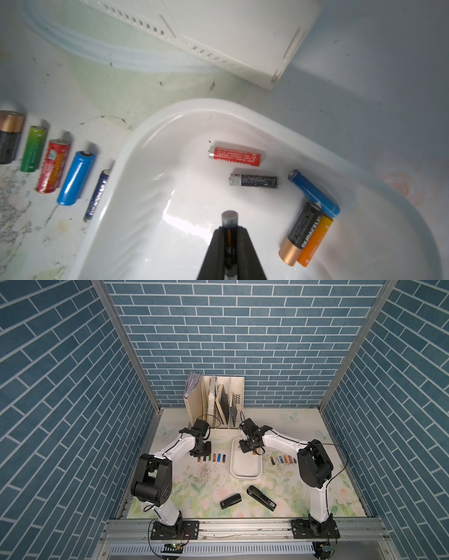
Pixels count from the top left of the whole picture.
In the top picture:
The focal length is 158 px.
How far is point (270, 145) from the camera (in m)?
0.135
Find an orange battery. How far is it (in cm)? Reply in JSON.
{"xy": [316, 242], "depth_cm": 12.9}
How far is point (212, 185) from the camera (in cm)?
13.9
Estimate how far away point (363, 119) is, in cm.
12.8
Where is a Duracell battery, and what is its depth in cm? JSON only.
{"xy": [301, 232], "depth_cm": 12.8}
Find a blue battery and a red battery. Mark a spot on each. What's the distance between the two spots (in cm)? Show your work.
Blue battery: at (313, 191), depth ~ 12.6 cm
Red battery: at (234, 156), depth ~ 13.1 cm
Difference across the image ~ 6.8 cm
Depth difference = 13.1 - 12.6 = 0.5 cm
Distance = sqrt(difference across the image**2 + depth difference**2) = sqrt(6.8**2 + 0.5**2) = 6.8 cm
